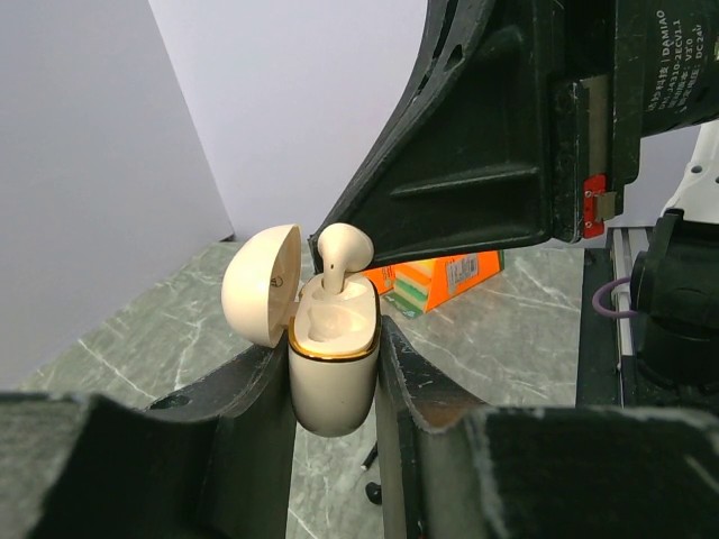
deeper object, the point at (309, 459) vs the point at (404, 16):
the point at (404, 16)
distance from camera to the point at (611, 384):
16.4 in
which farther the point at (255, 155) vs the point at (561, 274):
the point at (255, 155)
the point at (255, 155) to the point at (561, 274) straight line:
22.3 in
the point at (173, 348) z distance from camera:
24.1 in
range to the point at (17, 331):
24.3 in
